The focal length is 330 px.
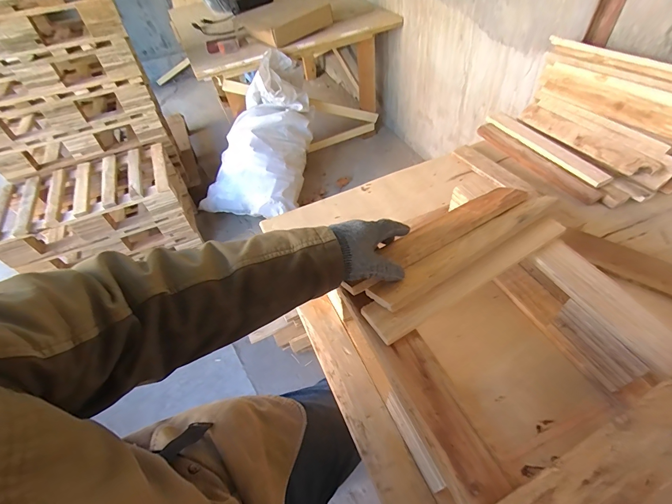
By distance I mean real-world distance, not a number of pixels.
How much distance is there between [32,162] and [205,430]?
1444mm

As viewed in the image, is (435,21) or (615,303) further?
(435,21)

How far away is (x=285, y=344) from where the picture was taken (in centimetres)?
111.0

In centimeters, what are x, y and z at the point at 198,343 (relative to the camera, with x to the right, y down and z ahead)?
(-15.3, 10.2, 37.1)

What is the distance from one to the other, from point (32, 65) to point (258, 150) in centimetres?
81.3

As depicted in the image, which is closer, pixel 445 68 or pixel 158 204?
pixel 158 204

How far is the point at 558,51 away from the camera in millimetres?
876

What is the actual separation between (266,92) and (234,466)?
142.4 cm

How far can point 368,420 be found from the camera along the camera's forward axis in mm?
475

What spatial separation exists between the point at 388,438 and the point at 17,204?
1.54 metres

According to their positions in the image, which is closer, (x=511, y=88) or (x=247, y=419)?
(x=247, y=419)

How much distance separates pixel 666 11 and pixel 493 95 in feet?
1.77

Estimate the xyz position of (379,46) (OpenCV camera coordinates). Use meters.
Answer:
(0.237, -1.111, 1.804)

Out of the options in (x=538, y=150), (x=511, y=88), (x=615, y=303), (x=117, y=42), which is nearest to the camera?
(x=615, y=303)

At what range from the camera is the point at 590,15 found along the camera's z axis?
86.5 cm

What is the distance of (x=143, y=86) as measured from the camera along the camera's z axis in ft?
4.60

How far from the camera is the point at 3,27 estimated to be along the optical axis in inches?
41.42

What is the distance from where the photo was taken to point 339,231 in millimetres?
434

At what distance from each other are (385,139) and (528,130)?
3.936 feet

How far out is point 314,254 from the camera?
1.296 ft

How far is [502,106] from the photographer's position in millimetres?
1228

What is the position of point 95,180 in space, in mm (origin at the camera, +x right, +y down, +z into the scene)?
(-999, -298, 1390)

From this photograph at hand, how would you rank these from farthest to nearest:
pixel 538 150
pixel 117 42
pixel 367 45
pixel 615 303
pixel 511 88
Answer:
pixel 367 45 → pixel 117 42 → pixel 511 88 → pixel 538 150 → pixel 615 303
